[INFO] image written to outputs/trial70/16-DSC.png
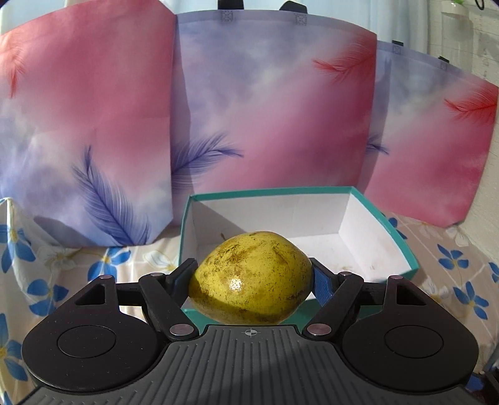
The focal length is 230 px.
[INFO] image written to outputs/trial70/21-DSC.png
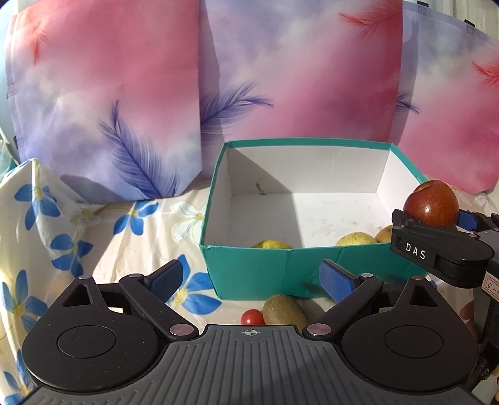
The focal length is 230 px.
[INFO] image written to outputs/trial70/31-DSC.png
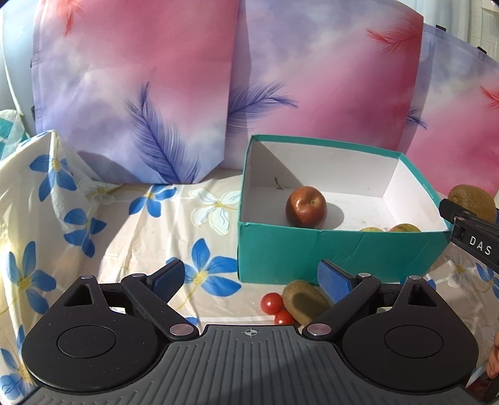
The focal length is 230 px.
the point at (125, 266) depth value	29 centimeters.
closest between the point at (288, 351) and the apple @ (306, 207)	The point at (288, 351).
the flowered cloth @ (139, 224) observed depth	35 centimeters.
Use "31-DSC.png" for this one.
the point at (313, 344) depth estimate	5 centimeters.
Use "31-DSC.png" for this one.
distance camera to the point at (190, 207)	39 centimeters.
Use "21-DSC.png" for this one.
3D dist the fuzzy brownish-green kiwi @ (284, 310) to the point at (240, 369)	19 centimeters.
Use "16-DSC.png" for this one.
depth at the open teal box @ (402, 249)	26 centimeters.
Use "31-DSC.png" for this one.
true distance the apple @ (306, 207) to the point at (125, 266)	27 centimeters.
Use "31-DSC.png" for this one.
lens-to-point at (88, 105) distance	32 centimeters.
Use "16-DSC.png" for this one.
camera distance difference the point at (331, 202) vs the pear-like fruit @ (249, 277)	28 centimeters.
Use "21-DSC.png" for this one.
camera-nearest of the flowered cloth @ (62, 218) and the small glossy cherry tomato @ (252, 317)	The small glossy cherry tomato.
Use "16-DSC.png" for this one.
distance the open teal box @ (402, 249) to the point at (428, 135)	33 centimeters.
